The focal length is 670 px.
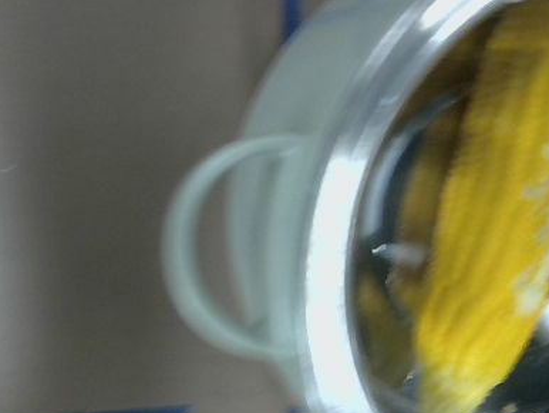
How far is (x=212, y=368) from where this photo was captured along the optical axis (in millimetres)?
378

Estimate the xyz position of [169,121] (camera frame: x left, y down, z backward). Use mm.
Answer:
(54, -44, -343)

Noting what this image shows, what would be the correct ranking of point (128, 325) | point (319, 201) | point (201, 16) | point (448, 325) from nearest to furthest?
1. point (319, 201)
2. point (448, 325)
3. point (201, 16)
4. point (128, 325)

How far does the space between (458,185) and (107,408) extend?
9.15 inches

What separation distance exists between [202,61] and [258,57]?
0.029 metres

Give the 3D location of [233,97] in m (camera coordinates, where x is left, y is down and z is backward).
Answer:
(0.021, -0.056, -0.344)

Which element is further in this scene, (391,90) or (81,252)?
(81,252)

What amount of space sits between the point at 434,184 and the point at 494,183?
0.035 m

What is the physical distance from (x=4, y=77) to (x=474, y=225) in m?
0.233

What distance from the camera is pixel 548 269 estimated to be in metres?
0.266

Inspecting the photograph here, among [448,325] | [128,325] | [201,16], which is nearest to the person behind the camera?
[448,325]

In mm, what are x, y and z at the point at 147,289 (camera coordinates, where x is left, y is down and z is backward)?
(70, 46, -362)

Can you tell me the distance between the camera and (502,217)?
10.19 inches

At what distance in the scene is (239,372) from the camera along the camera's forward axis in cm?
38.1

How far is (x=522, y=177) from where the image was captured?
256 millimetres

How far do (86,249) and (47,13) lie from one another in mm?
123

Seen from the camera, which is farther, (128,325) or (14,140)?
(128,325)

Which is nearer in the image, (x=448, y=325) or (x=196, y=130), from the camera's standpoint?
(x=448, y=325)

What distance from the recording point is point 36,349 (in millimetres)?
360

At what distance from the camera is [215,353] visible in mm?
376

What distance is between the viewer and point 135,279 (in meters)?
0.359

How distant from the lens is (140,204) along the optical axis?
0.351 metres

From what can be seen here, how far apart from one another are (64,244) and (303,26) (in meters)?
0.169
